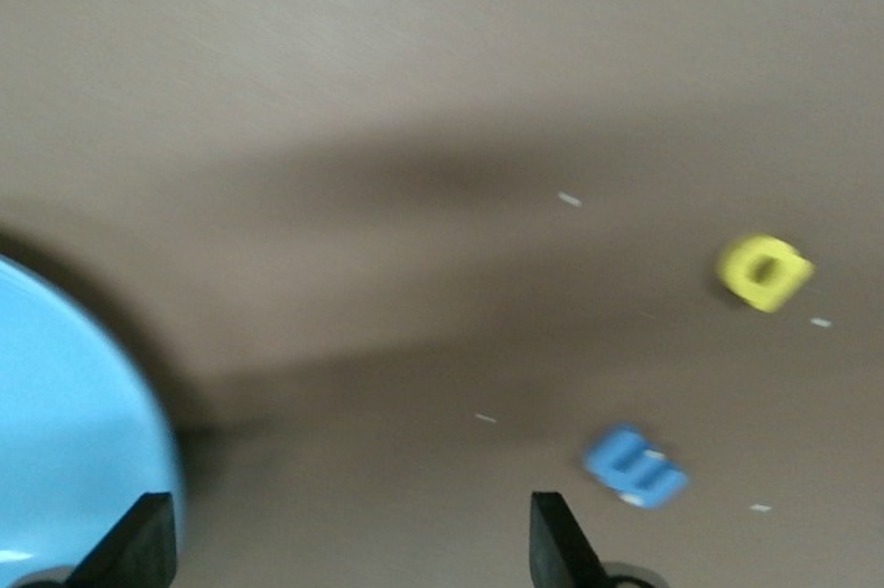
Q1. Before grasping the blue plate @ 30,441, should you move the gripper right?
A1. No

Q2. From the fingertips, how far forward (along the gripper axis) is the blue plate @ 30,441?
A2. 0.071m forward.

